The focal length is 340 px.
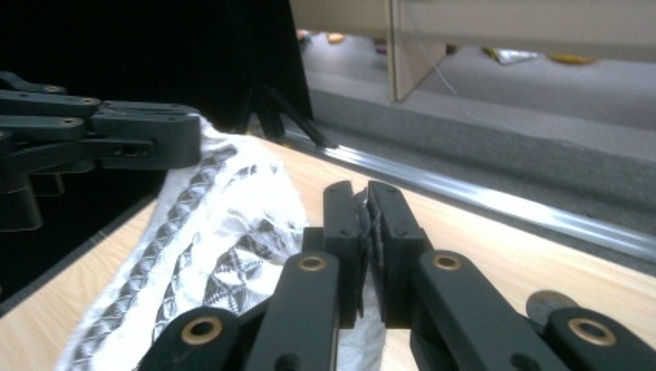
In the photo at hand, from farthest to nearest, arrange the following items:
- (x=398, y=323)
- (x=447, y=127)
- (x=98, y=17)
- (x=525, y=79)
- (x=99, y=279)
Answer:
1. (x=525, y=79)
2. (x=447, y=127)
3. (x=98, y=17)
4. (x=99, y=279)
5. (x=398, y=323)

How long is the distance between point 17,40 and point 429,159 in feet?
4.459

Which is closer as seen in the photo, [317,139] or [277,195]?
[277,195]

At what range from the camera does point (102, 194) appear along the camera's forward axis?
118.3 cm

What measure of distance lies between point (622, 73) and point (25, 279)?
255.2 cm

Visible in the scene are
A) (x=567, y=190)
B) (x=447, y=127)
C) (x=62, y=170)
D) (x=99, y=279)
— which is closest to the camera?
(x=62, y=170)

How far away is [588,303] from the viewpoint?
317mm

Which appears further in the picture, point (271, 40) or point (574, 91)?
point (574, 91)

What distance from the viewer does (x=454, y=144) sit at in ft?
4.675

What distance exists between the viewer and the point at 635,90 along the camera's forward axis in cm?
146.2

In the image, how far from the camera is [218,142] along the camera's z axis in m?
0.164

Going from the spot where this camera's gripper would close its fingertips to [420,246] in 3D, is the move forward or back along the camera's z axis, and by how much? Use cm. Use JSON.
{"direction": "back", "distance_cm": 3.6}

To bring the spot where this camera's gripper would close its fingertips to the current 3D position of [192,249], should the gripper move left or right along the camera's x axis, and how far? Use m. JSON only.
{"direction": "left", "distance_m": 0.060}

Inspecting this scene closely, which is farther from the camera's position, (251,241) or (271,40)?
(271,40)

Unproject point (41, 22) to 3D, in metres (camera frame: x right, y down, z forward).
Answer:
(-0.762, -0.434, 0.891)

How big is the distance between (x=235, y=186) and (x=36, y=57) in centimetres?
112.3

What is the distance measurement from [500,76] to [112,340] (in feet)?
6.496

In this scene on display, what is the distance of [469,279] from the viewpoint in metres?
0.064

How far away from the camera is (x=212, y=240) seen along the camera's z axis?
0.131 metres

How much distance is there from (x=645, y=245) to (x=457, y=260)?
1.271 metres

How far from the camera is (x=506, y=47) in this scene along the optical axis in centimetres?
129.5

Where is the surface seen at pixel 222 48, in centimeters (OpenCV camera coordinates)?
(-41.6, -54.0, 132.3)

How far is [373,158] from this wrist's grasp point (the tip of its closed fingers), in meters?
1.317

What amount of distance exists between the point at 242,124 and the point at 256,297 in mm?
1481

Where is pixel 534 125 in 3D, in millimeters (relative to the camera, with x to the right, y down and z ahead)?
(876, -251, 1414)

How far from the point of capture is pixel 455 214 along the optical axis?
41.9cm

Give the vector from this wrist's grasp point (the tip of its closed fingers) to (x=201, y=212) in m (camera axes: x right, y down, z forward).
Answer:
(-0.062, 0.005, 0.030)
